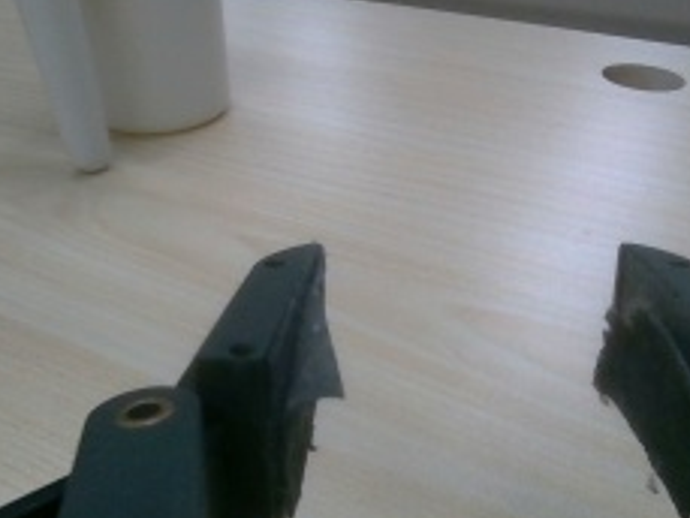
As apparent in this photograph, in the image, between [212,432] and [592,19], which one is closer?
[212,432]

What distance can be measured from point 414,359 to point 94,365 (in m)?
0.091

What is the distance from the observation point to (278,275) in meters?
0.092

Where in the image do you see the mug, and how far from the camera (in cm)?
(134,10), 28.3 cm

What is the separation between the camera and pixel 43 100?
1.187 ft

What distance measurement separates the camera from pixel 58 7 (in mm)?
248

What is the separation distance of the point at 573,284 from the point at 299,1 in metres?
0.397

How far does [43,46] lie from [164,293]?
0.362ft

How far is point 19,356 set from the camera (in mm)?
199

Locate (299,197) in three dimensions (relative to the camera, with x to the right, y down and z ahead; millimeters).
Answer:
(-18, -25, 271)

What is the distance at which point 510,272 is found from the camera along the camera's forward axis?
22.5 centimetres

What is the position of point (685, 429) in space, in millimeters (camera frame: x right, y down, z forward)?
(39, 20, 72)

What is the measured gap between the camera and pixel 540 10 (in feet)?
4.977

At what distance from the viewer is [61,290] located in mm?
224

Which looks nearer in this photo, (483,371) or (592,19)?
(483,371)

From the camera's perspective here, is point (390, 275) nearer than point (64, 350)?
No

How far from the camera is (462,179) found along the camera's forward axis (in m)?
0.281

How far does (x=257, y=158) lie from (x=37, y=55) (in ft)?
0.306
